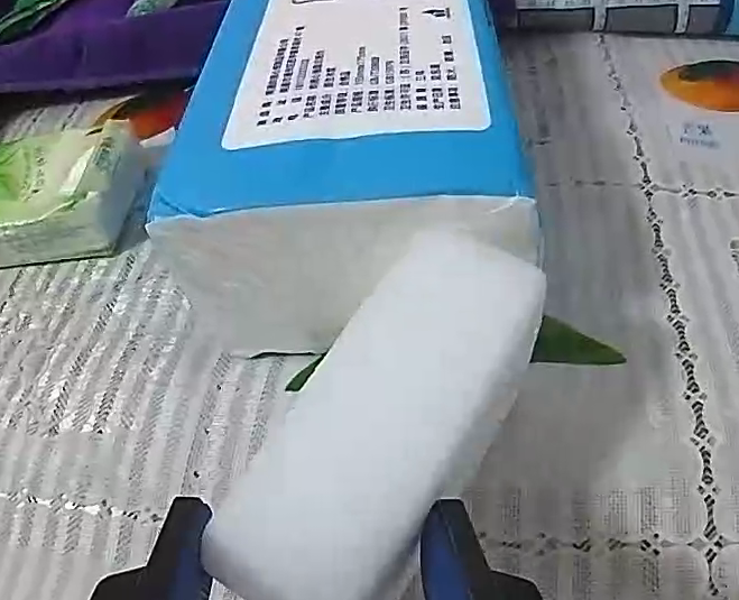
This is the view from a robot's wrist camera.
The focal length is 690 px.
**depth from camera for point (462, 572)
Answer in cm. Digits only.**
9.1

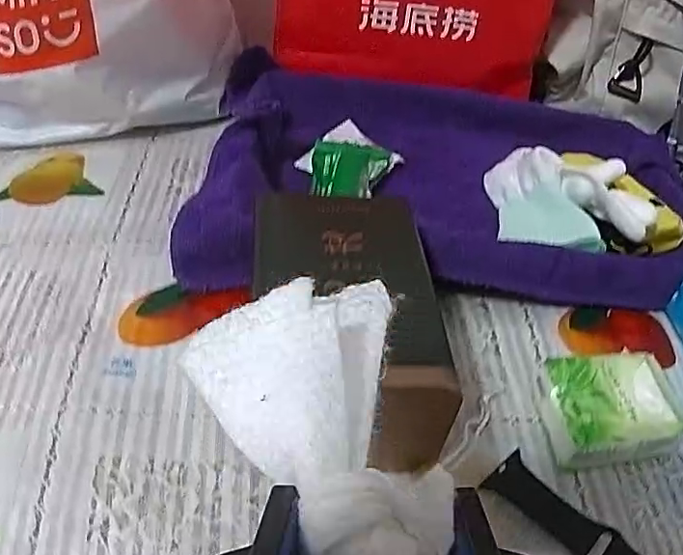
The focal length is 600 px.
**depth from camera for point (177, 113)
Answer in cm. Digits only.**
43.2

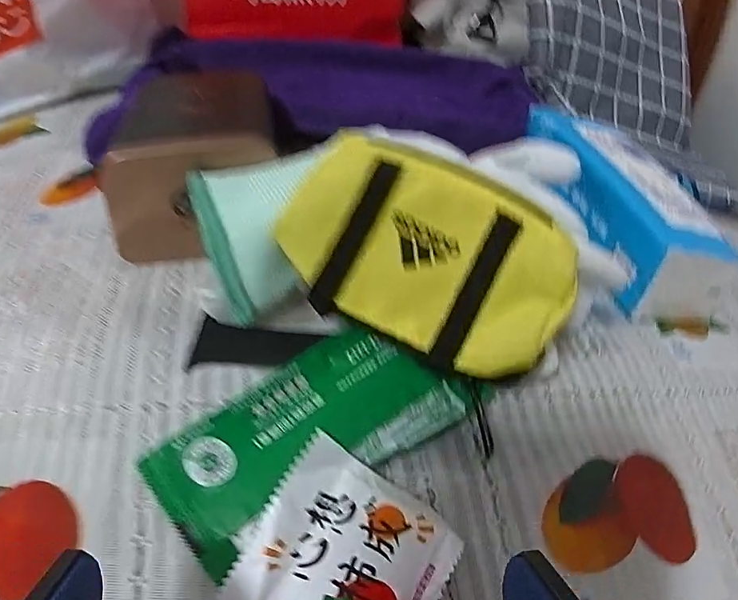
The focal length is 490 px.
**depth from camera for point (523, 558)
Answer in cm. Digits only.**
9.6

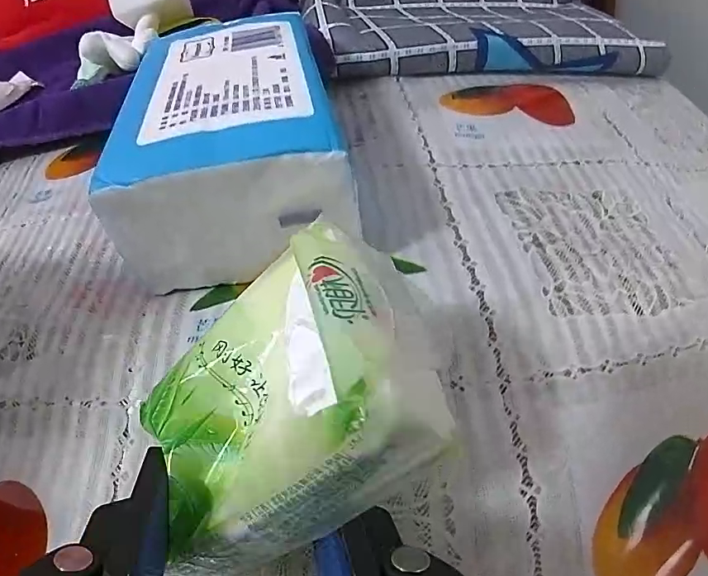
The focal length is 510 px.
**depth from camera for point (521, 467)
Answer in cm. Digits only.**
13.8

